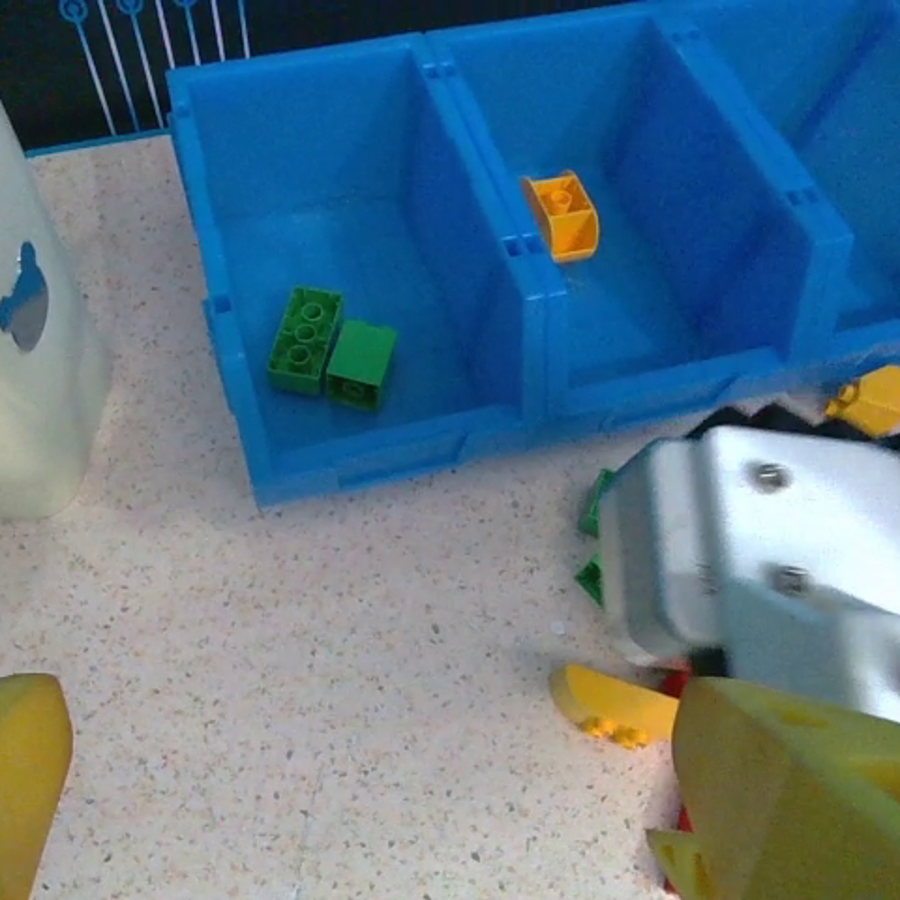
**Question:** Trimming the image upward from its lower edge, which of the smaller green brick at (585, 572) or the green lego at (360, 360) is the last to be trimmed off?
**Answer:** The green lego

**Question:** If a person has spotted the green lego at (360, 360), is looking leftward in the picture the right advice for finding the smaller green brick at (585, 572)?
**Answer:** No

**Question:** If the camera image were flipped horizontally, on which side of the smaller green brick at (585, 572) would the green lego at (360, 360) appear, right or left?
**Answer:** Right

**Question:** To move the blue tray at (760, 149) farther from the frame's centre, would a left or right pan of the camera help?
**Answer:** Left

